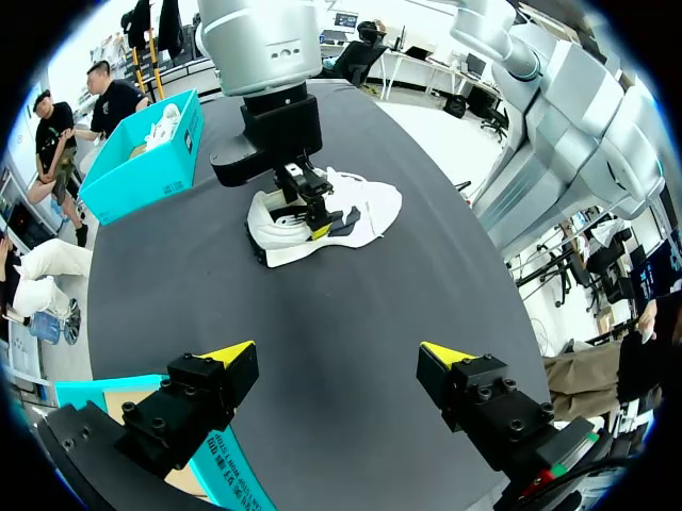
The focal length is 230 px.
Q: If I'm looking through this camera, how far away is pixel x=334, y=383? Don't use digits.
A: thirty centimetres
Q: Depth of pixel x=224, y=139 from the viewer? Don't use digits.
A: fifty-one centimetres
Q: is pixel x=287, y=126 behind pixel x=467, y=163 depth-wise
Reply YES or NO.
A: NO
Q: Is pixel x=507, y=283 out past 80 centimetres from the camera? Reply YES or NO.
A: NO
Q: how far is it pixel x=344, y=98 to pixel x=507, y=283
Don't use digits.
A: eighty-four centimetres
